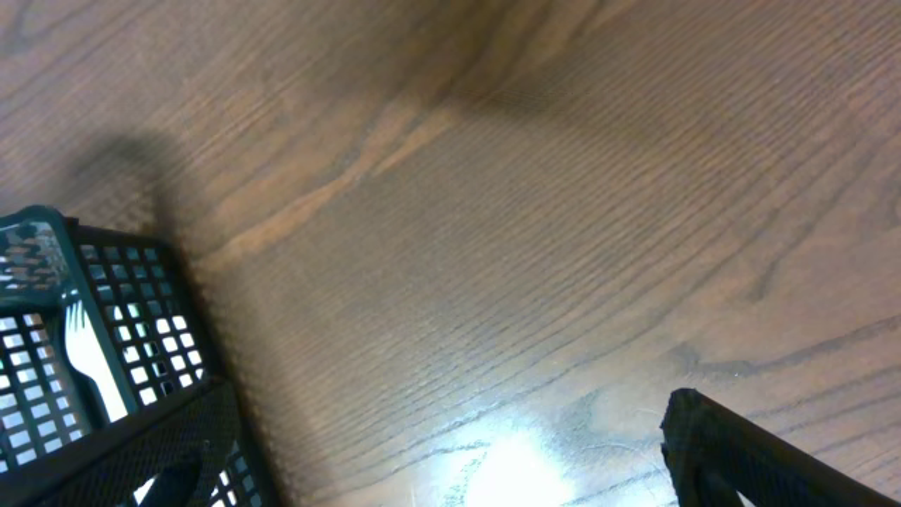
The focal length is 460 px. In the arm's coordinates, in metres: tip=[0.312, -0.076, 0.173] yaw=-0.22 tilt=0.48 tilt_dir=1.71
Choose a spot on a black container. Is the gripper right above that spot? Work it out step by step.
Black container: pixel (71, 262)
Spot straight below the gripper: (502, 314)
Gap right in the image ≈ -0.216 m
Gap up in the image ≈ 0.031 m
Image right, in the arm's axes = (cos(yaw), sin(yaw)) = (cos(-0.22), sin(-0.22)) = (0.976, -0.218)
Image up, in the arm's axes = (-sin(yaw), cos(yaw)) = (0.218, 0.976)
Move = gap right · image right + gap up · image up = -0.216 · (0.976, -0.218) + 0.031 · (0.218, 0.976) = (-0.204, 0.077) m
Goal = tip + move = (0.312, -0.076) + (-0.204, 0.077) = (0.108, 0.001) m
Length of the move = √((-0.204)² + 0.077²) = 0.218 m
Lined up (within 0.02 m)? 0.218 ≥ 0.02, so no
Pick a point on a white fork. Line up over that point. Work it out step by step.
White fork: pixel (82, 345)
Spot straight below the gripper: (502, 314)
Gap right in the image ≈ -0.293 m
Gap up in the image ≈ -0.029 m
Image right, in the arm's axes = (cos(yaw), sin(yaw)) = (cos(-0.22), sin(-0.22)) = (0.976, -0.218)
Image up, in the arm's axes = (-sin(yaw), cos(yaw)) = (0.218, 0.976)
Move = gap right · image right + gap up · image up = -0.293 · (0.976, -0.218) + (-0.029) · (0.218, 0.976) = (-0.292, 0.036) m
Goal = tip + move = (0.312, -0.076) + (-0.292, 0.036) = (0.020, -0.040) m
Length of the move = √((-0.292)² + 0.036²) = 0.294 m
Lined up before the move (within 0.02 m)? 0.294 ≥ 0.02, so no
